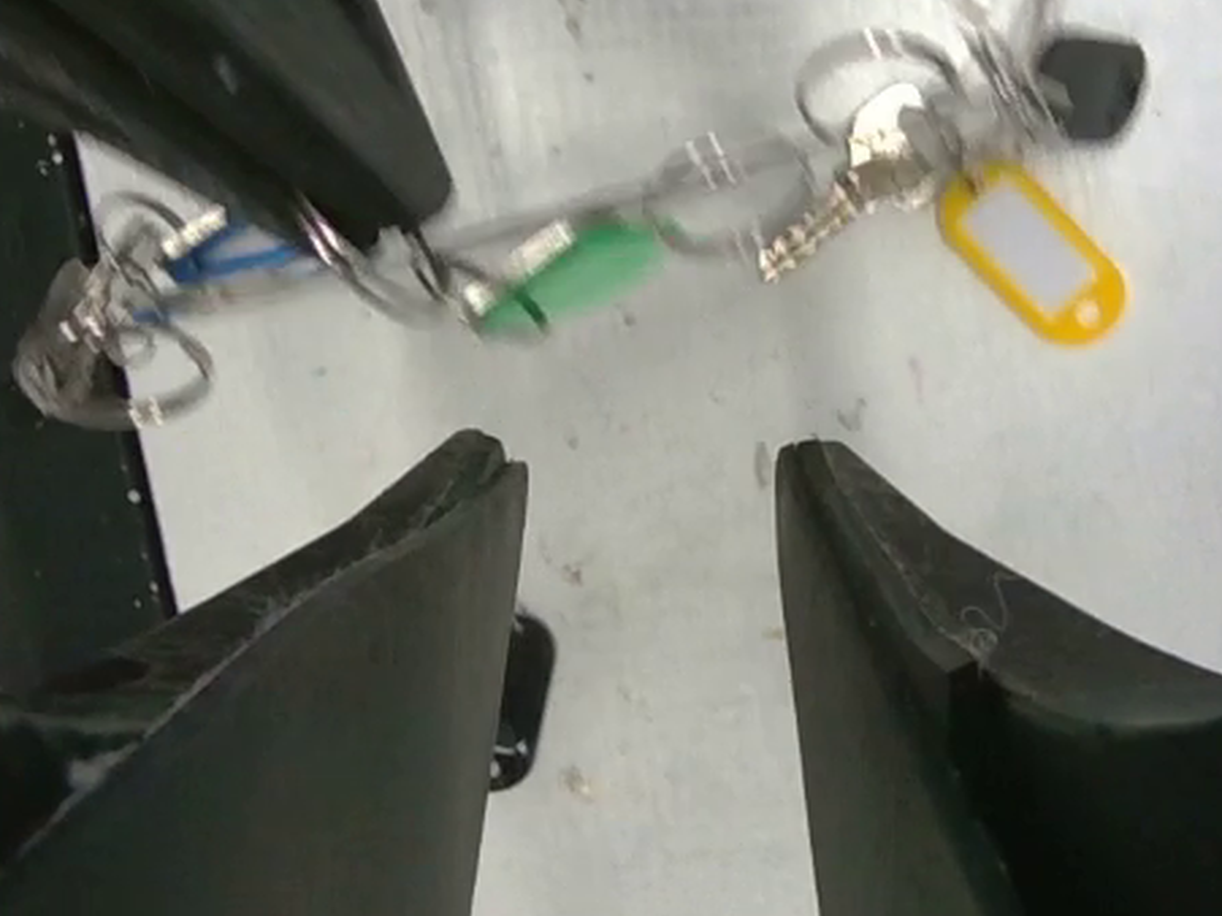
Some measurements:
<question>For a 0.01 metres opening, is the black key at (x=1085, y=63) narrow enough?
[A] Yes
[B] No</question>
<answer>[B] No</answer>
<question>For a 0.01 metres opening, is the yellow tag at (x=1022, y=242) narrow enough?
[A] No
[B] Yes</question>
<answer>[A] No</answer>
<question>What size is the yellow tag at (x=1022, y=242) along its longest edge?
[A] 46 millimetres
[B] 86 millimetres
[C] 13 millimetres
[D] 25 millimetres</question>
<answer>[A] 46 millimetres</answer>
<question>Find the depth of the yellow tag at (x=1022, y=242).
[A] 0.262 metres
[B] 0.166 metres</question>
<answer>[A] 0.262 metres</answer>
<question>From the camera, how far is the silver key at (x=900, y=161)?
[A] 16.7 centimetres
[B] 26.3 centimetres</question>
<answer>[B] 26.3 centimetres</answer>
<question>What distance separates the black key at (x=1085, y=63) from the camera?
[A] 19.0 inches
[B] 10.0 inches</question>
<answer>[B] 10.0 inches</answer>
